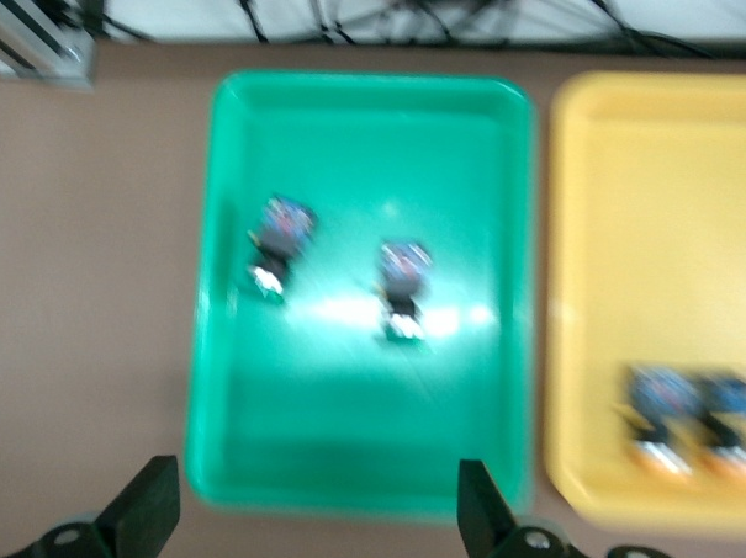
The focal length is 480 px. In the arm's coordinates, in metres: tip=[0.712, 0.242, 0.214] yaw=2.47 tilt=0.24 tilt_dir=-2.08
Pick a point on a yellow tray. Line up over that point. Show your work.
Yellow tray: pixel (649, 210)
Spot straight below the gripper: (349, 407)
Gap right in the picture: about 0.243 m
Gap up in the picture: about 0.154 m
Picture right, in the arm's axes = (cos(yaw), sin(yaw)) = (cos(2.47), sin(2.47)) = (-0.783, 0.622)
Picture up, in the arm's axes = (-sin(yaw), cos(yaw)) = (-0.622, -0.783)
Move = gap right * picture right + gap up * picture up = 0.243 * (-0.783, 0.622) + 0.154 * (-0.622, -0.783) = (-0.286, 0.031) m
Target = tip + move = (0.712, 0.242) + (-0.286, 0.031) = (0.426, 0.273) m
Length of the move = sqrt((-0.286)^2 + 0.031^2) = 0.288 m
Lined up to begin with (within 0.02 m)? 0.288 >= 0.02, so no
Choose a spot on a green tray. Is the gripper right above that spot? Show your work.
Green tray: pixel (319, 415)
Spot straight below the gripper: (349, 407)
Gap right in the picture: about -0.023 m
Gap up in the picture: about -0.006 m
Picture right, in the arm's axes = (cos(yaw), sin(yaw)) = (cos(2.47), sin(2.47)) = (-0.783, 0.622)
Picture up, in the arm's axes = (-sin(yaw), cos(yaw)) = (-0.622, -0.783)
Move = gap right * picture right + gap up * picture up = -0.023 * (-0.783, 0.622) + (-0.006) * (-0.622, -0.783) = (0.022, -0.010) m
Target = tip + move = (0.712, 0.242) + (0.022, -0.010) = (0.734, 0.232) m
Length of the move = sqrt(0.022^2 + (-0.010)^2) = 0.024 m
Lined up (within 0.02 m)? 0.024 >= 0.02, so no
